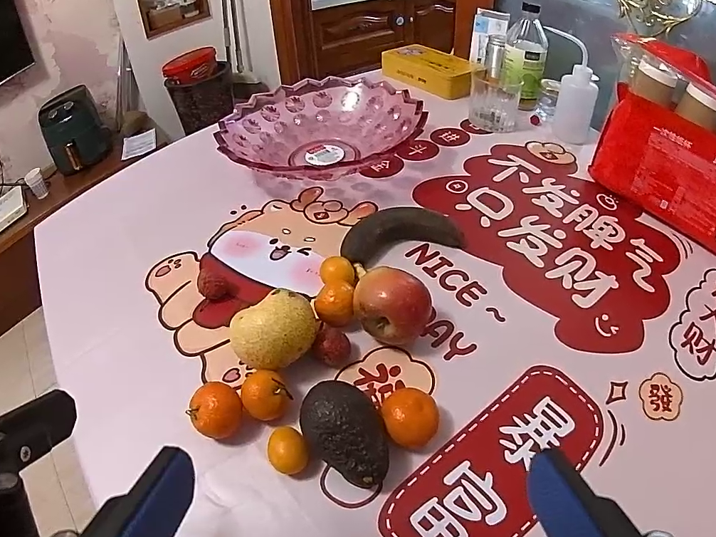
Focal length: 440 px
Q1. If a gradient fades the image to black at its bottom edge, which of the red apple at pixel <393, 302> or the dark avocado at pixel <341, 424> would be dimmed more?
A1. the dark avocado

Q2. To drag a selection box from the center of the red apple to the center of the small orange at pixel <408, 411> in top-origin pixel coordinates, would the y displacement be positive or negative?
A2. positive

